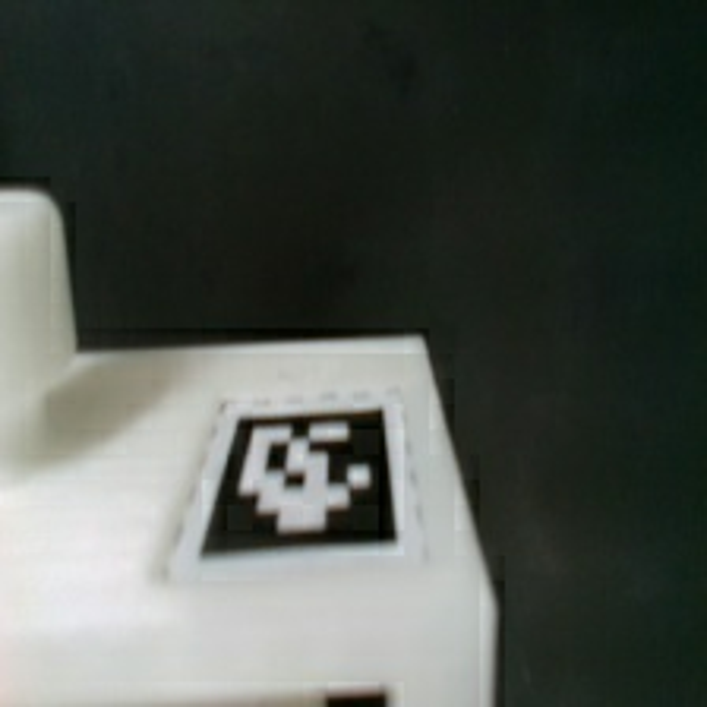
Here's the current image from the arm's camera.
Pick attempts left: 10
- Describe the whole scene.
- A pale, smooth object with a raised part at the left sits against a dark, plain background. A square marker with a blocky pattern is attached to its flat surface. The image is somewhat blurry.
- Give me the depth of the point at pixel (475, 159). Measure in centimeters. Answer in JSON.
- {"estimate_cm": 12}
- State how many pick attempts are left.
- 10 pick attempts
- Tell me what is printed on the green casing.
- The casing is white, not green; it carries a square pixel-patterned marker.
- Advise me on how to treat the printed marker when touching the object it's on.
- Avoid covering, scratching or peeling it.
